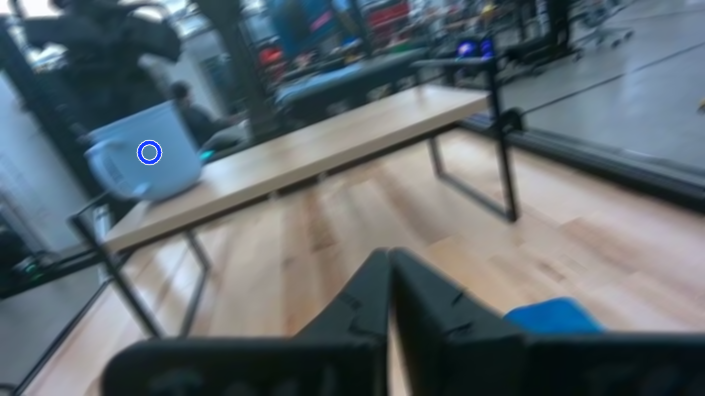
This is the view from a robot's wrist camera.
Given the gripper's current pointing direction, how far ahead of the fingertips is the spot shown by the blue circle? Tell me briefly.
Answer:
24.2 cm more.
